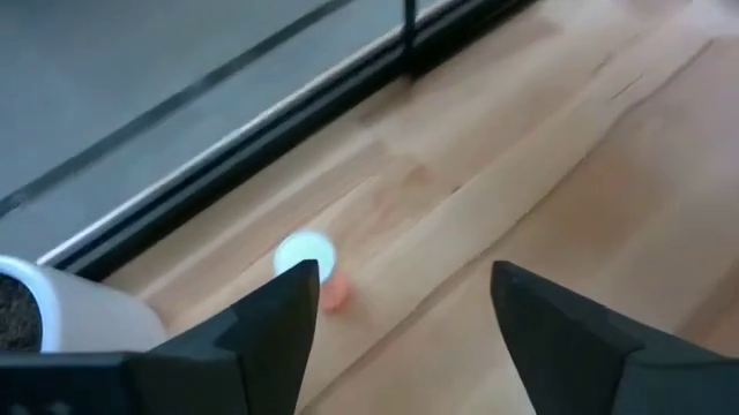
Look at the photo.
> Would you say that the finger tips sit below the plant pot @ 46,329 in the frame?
No.
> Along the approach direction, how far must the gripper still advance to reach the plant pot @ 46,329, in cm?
1.5 cm or so.
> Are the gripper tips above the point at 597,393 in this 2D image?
Yes.
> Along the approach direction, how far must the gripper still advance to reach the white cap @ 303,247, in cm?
4.1 cm or so.
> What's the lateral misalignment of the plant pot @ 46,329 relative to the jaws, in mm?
Maybe 128 mm left.
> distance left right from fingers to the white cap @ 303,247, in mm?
Around 39 mm left.
